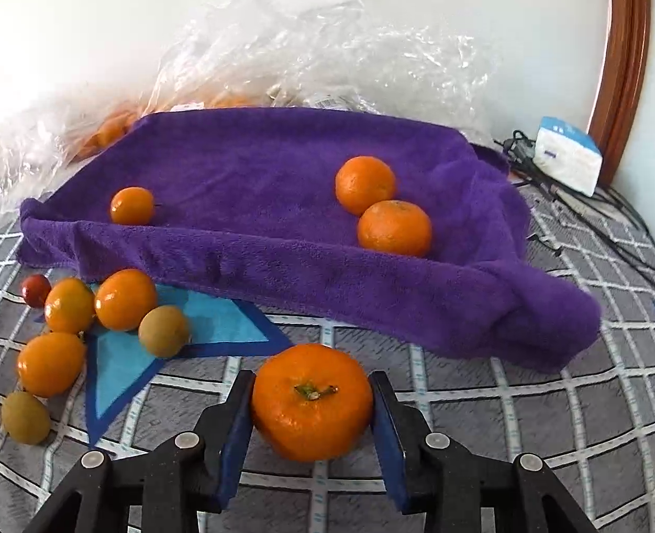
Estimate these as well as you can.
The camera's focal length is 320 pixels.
Q1. Of the spot at pixel x=350, y=390 and the spot at pixel x=213, y=378, which lies nearer to the camera?
A1. spot at pixel x=350, y=390

Q2. i need the depth for the spot at pixel x=501, y=390
Give it in centimeters.
A2. 12.9

Q3. The spot at pixel x=467, y=120 is it farther from camera than the spot at pixel x=382, y=398?
A3. yes

Q4. Order the spot at pixel x=309, y=63 and the spot at pixel x=355, y=393 by distance to the camera: which is closest?
A4. spot at pixel x=355, y=393

